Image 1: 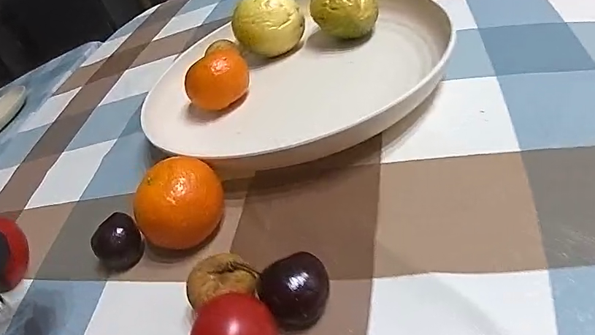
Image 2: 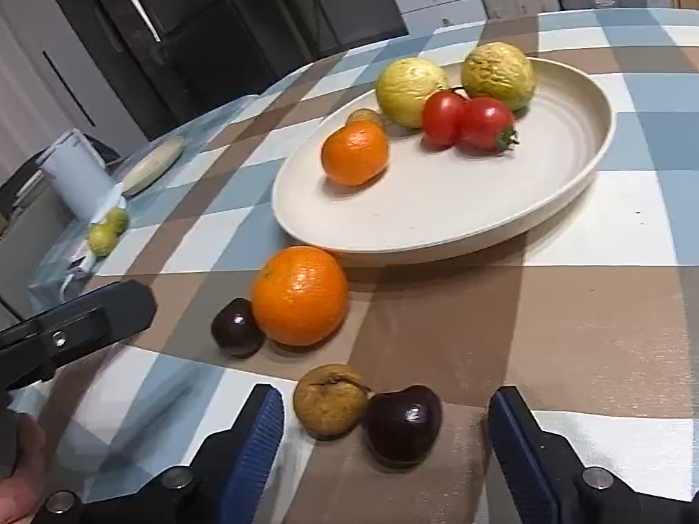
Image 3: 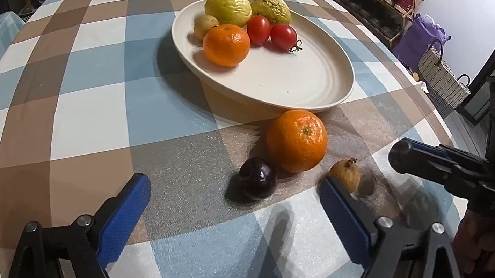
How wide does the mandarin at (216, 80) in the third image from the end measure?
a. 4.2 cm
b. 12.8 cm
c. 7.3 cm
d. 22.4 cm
a.
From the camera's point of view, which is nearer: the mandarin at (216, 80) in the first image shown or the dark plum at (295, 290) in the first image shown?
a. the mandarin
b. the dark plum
b.
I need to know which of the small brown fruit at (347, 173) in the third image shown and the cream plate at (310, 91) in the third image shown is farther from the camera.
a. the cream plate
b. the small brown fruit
a.
